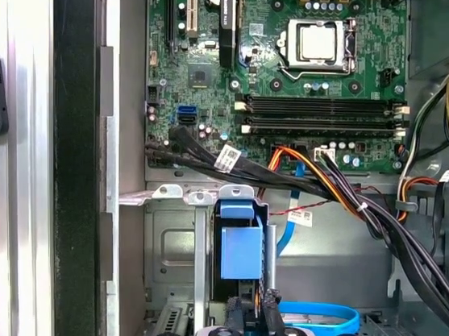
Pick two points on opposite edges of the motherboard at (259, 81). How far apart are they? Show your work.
Actual span ≈ 24.4 cm
Edge pixels: (147, 81), (405, 81)
Apparent span = 405 − 147 = 258 px
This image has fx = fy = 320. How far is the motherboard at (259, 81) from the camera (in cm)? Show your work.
Depth = focal length × actual span / apparent span = 320 × 24.4 / 258 = 30.3 cm
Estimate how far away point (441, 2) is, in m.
0.268
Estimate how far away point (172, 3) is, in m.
0.288
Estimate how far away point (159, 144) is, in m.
0.286
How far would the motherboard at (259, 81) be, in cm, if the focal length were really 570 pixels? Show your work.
Depth = focal length × actual span / apparent span = 570 × 24.4 / 258 = 53.9 cm
